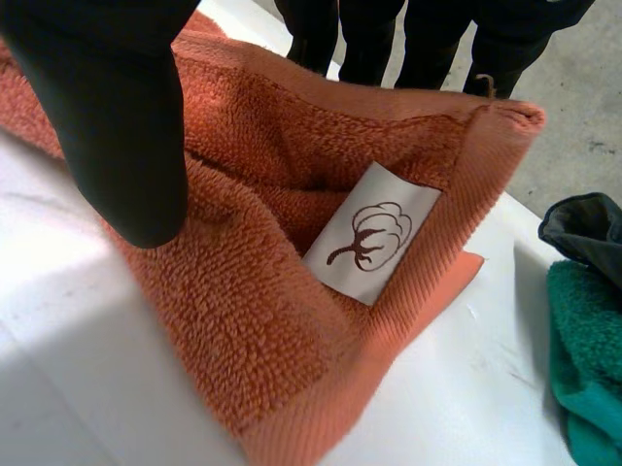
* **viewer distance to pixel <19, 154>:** 135 mm
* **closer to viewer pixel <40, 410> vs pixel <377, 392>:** pixel <40, 410>
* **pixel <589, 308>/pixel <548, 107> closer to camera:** pixel <589, 308>
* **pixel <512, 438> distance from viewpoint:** 156 mm
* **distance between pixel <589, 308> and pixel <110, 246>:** 218 mm
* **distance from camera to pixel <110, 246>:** 127 mm
